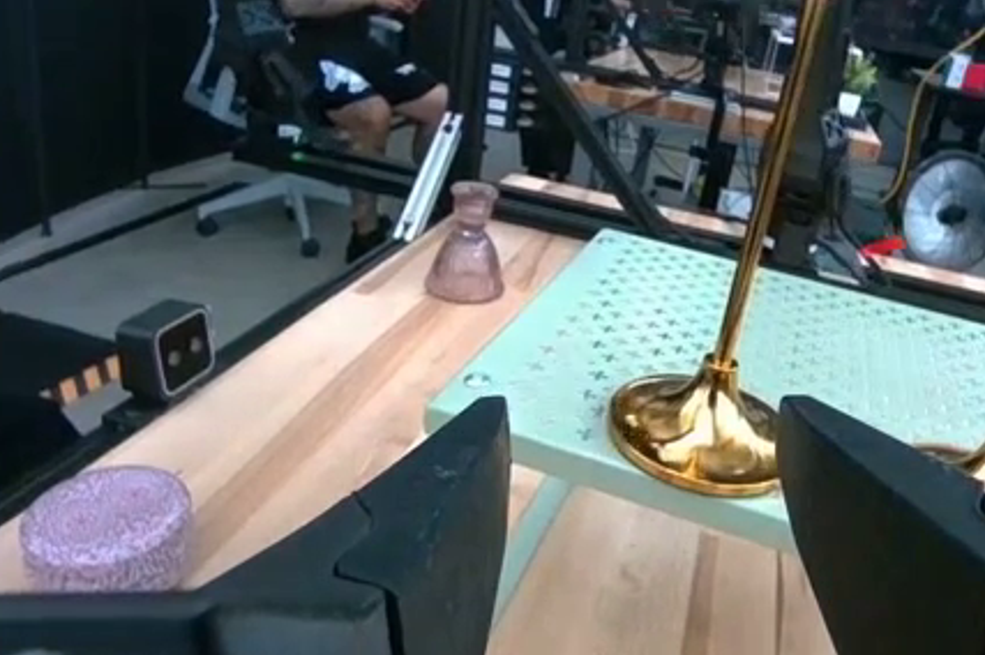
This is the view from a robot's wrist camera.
Would a 40 cm advance of the TCP along its approach vector fall short of the round lavender cup? Return a boolean. false
Tell me the sideways distance I'd have to cover to line up with the round lavender cup. Roughly 20.9 cm to the left for the round lavender cup.
